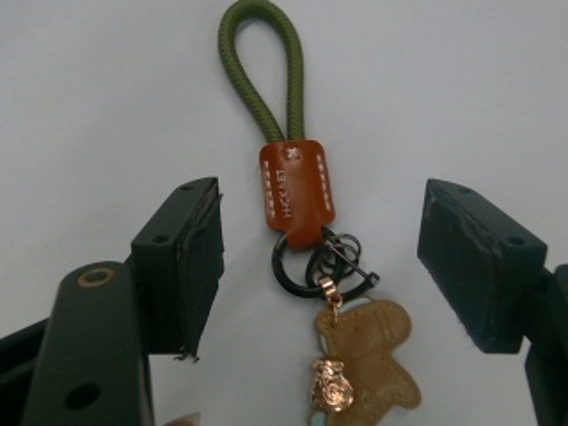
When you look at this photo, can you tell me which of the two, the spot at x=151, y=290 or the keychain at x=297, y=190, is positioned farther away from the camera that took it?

Farther: the keychain at x=297, y=190

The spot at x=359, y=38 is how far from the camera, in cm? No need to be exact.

Its depth is about 16 centimeters.

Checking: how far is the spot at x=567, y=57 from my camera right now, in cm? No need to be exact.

17 centimeters from the camera.

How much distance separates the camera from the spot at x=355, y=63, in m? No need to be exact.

Approximately 0.16 meters.

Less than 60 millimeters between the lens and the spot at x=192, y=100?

Nope

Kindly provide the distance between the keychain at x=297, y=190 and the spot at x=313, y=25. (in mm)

My estimate is 75 millimeters.

